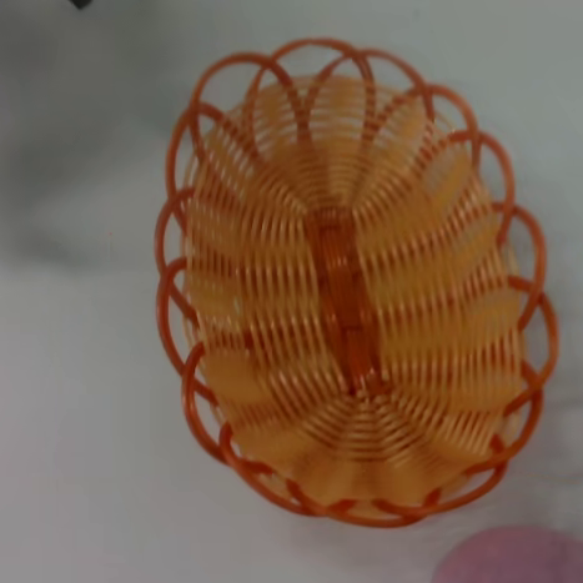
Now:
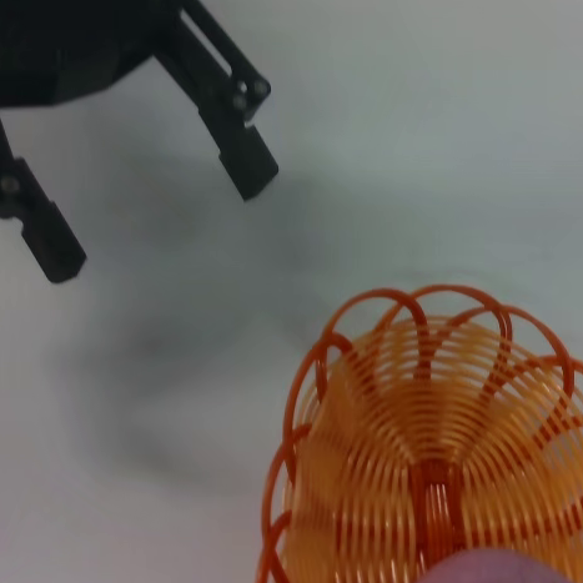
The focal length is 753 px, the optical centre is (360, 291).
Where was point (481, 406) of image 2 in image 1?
[362, 153]
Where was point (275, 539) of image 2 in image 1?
[172, 275]
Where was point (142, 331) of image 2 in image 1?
[42, 152]
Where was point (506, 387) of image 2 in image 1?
[382, 132]
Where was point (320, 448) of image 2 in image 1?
[209, 208]
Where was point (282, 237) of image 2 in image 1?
[160, 45]
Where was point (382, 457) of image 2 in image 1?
[276, 213]
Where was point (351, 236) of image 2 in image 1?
[226, 31]
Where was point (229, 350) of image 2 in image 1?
[126, 154]
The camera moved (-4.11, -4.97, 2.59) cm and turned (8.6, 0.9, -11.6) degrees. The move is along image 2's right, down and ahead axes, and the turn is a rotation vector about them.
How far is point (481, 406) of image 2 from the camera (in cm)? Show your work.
In image 1: (362, 153)
Lens distortion: small
Corrected for the turn = (362, 153) rotated by (-8.6, -0.9, 11.6) degrees = (366, 269)
Shift in y = 269 - 406 = -137 px
Pixels from centre = 269 - 291 = -22 px
Depth = (focal length · move down - pixels from centre · move ahead) / shift = (753 · (-4.97) - (-22) · 2.59) / (-137) = (-3742.41 - (-56.98)) / (-137) = -3685.43 / (-137) = 26.9 cm
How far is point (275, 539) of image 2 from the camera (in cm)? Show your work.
In image 1: (172, 275)
Lens distortion: small
Corrected for the turn = (172, 275) rotated by (-8.6, -0.9, 11.6) degrees = (154, 349)
Shift in y = 349 - 539 = -190 px
Pixels from centre = 349 - 291 = 58 px
Depth = (focal length · move down - pixels from centre · move ahead) / shift = (753 · (-4.97) - 58 · 2.59) / (-190) = (-3742.41 - 150.22) / (-190) = -3892.63 / (-190) = 20.5 cm
